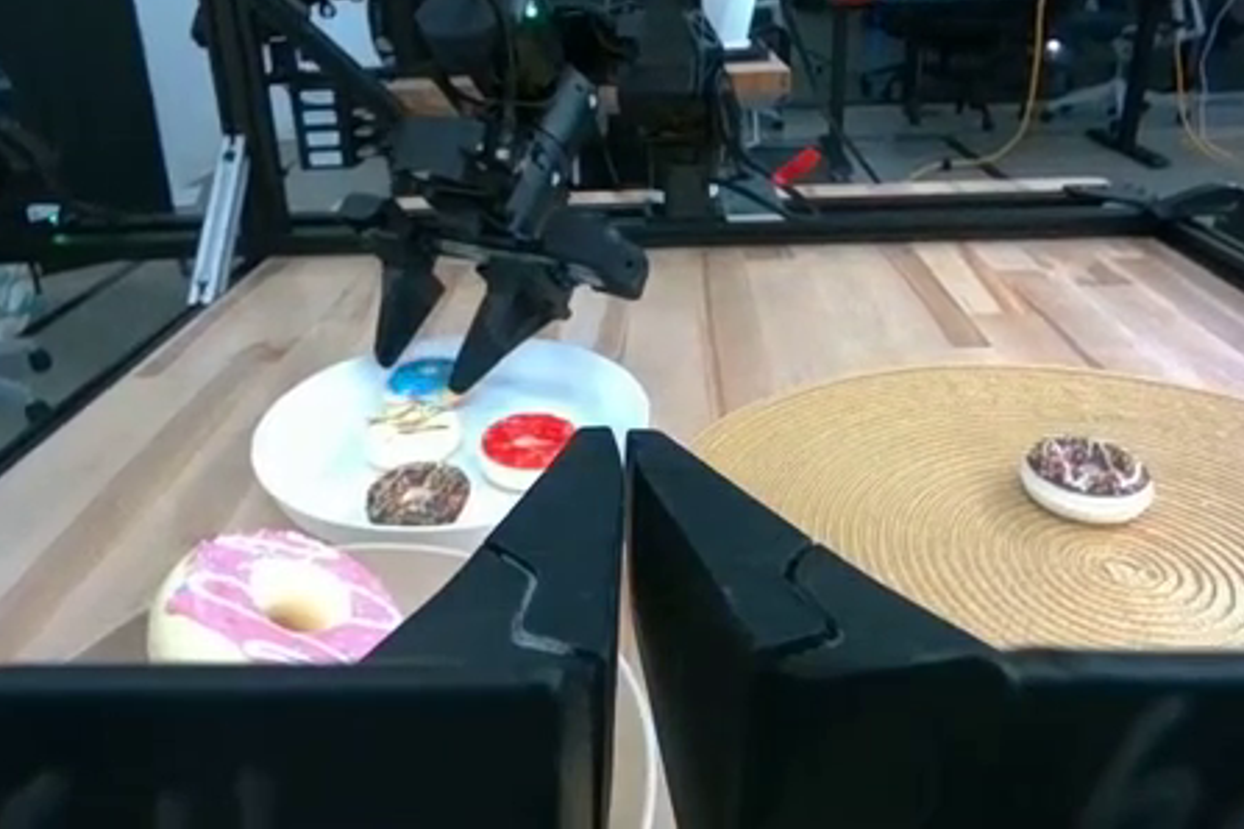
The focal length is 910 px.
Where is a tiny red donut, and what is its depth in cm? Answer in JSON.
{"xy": [527, 438], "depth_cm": 43.2}
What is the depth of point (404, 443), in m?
0.436
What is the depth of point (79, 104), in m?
3.056
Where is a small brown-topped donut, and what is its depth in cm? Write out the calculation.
Pixel: (421, 491)
Edge pixels: (368, 493), (468, 493)
Size in pixels = 468 - 368 = 100 px
Physical size ≈ 4.5 cm
Depth = focal length * physical size / size in pixels = 910 * 4.5 / 100 = 41.0 cm
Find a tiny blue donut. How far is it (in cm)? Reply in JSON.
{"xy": [421, 379], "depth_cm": 49.9}
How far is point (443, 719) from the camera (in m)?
0.033
